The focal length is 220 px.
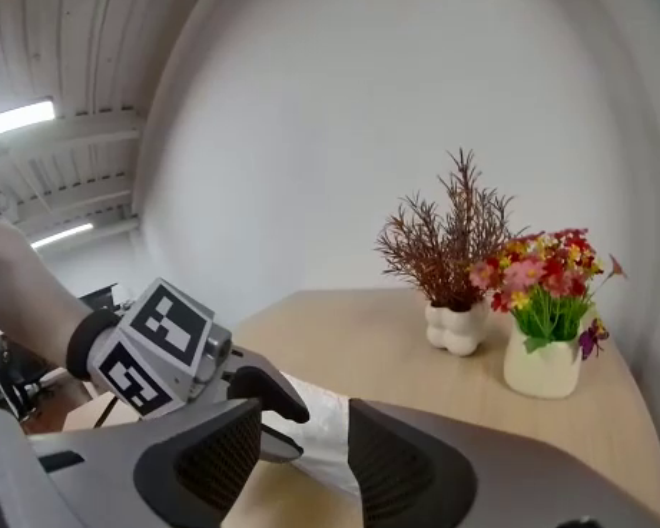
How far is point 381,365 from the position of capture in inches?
13.76

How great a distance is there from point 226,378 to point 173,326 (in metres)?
0.077

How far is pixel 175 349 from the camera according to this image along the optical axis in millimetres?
122

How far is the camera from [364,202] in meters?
0.770

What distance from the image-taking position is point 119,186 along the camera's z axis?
2.603 m

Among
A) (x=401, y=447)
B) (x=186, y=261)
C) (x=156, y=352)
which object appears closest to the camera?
(x=401, y=447)

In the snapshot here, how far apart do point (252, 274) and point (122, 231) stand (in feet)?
14.570

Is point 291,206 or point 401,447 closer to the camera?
point 401,447

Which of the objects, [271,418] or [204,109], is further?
[204,109]

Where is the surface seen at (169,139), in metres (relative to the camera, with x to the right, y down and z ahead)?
(-1.466, -1.224, 1.589)

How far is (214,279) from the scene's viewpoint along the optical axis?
1.727m

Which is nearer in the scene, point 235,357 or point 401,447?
point 401,447

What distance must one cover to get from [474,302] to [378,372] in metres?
0.193

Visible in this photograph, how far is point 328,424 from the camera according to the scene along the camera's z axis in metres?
0.243

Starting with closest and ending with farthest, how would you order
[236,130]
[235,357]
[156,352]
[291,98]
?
1. [156,352]
2. [235,357]
3. [291,98]
4. [236,130]

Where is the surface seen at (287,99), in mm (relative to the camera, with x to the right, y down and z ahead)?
(-171, -726, 823)

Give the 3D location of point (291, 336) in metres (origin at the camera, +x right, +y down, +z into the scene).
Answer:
(-0.103, 0.197, 0.552)

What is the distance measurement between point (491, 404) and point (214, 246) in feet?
5.855

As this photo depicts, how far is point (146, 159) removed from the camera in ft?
6.984

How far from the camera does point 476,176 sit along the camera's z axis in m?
0.549

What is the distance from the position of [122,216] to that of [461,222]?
5764mm

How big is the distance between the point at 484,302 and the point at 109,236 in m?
5.751

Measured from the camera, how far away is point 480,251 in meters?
0.253
